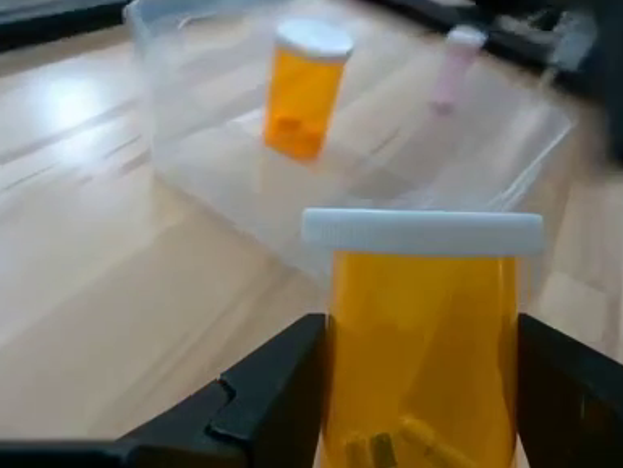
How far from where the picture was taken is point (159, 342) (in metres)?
0.21

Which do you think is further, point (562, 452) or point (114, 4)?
point (114, 4)

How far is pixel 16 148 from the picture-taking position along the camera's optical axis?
28.5cm

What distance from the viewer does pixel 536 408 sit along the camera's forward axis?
8.4cm

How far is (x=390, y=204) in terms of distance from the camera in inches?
12.20

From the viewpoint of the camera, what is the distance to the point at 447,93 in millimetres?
430

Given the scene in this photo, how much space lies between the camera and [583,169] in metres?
0.40

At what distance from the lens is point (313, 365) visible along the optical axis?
0.09 m

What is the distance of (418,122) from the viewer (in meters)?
0.41

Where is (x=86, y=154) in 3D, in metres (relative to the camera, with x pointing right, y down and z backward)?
(-0.117, -0.042, -0.292)

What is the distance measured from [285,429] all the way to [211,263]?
17.7cm

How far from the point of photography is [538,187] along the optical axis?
36.1 centimetres

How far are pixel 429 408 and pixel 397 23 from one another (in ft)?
1.91

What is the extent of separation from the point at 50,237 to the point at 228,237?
76 mm

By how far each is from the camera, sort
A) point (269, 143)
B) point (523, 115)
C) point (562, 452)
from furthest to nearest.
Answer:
point (523, 115)
point (269, 143)
point (562, 452)

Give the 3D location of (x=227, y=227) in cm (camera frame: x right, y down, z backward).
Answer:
(-4.1, -0.3, -26.7)

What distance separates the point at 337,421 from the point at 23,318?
0.16m

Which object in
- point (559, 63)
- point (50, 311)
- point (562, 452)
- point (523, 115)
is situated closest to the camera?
point (562, 452)

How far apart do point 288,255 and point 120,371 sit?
94mm

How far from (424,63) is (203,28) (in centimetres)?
20.9

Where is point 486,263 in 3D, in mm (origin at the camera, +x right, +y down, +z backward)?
(29, 5, -83)

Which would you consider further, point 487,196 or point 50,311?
point 487,196

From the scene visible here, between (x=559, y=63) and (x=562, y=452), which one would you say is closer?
(x=562, y=452)
